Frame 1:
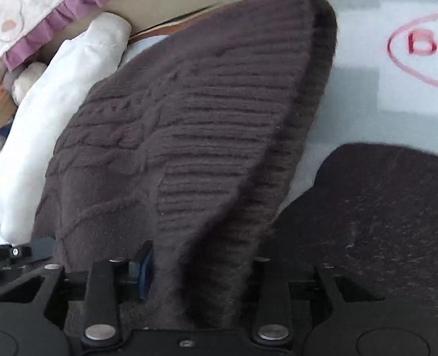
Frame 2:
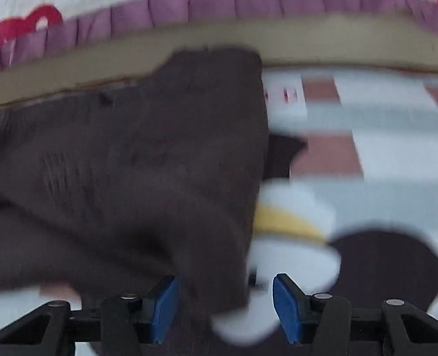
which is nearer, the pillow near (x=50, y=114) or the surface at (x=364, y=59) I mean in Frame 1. The surface at (x=364, y=59)
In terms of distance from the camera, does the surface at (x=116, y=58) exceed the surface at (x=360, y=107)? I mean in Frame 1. Yes
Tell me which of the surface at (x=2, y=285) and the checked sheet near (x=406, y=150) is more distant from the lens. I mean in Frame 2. The checked sheet near (x=406, y=150)
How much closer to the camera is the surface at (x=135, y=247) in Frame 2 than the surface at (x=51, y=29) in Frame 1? 9 inches
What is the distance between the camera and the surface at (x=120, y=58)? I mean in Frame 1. About 16 inches
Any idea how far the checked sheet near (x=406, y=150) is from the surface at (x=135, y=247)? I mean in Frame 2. About 10 inches
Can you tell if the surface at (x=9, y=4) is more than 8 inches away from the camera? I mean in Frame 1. Yes
